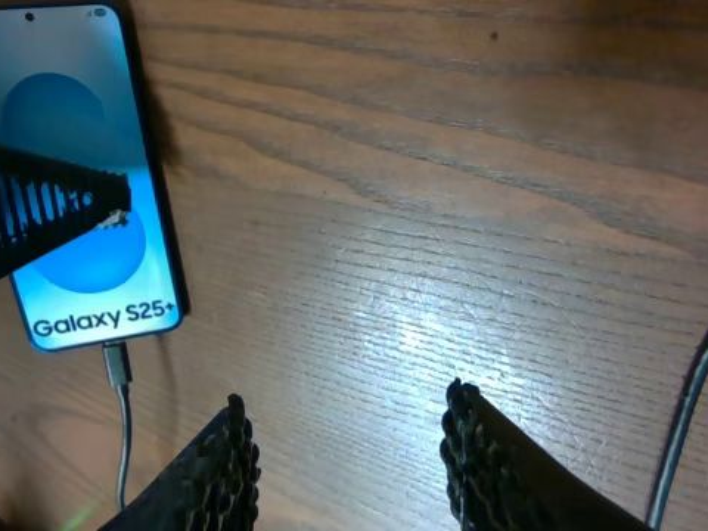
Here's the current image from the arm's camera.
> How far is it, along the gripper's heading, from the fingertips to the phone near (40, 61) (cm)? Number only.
15.2
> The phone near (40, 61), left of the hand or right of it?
left
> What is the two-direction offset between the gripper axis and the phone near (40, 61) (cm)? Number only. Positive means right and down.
[-12.8, -6.5]
